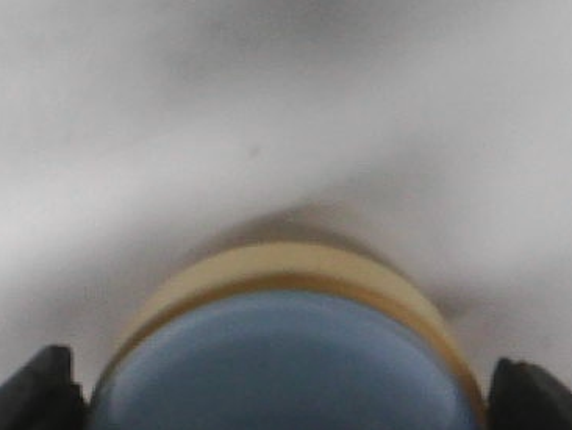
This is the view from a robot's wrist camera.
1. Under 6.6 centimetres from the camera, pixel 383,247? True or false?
False
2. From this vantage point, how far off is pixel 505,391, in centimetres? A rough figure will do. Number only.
11
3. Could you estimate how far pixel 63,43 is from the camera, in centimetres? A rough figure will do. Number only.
14
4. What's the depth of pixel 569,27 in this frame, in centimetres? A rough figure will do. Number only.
14
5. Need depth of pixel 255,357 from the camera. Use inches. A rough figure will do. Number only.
4
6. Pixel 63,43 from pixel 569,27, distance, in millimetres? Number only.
89
